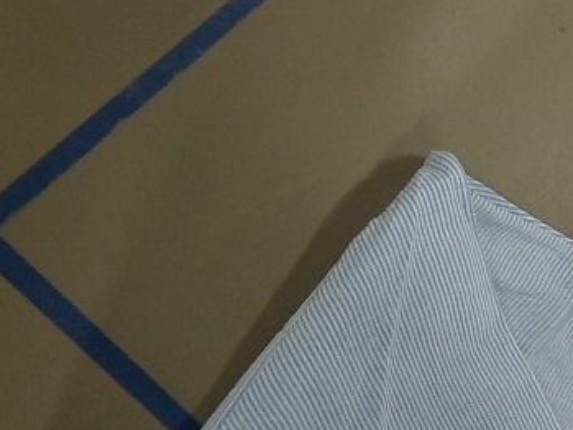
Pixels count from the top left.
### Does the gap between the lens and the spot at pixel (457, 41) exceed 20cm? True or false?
True.

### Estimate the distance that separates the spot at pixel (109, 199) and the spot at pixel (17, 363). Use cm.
~7.2cm.

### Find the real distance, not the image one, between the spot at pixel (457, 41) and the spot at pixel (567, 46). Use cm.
~7.2cm.

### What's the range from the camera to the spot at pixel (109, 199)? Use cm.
~32.2cm.

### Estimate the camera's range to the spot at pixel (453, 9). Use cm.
~38.7cm.

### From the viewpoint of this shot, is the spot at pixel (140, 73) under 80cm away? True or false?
True.

